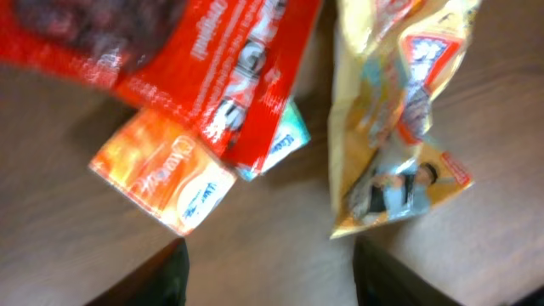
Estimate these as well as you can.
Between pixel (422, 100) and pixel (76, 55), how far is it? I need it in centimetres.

The distance is about 21.2 cm.

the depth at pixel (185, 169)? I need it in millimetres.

Close to 174 mm.

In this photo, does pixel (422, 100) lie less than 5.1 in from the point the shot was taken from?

no

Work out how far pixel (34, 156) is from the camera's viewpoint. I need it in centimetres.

I'd say 17.0 cm.

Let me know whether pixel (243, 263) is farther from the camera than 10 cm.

yes

